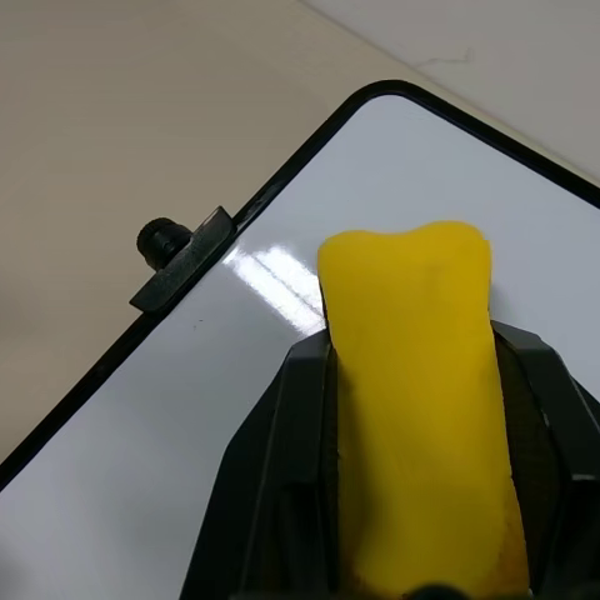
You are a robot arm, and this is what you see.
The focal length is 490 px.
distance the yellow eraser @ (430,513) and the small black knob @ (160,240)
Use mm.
Somewhere around 90 mm.

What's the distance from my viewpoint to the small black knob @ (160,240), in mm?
I'd say 123 mm.

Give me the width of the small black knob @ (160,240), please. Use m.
My estimate is 0.01 m.

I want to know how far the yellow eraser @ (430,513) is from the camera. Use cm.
Somewhere near 8 cm.

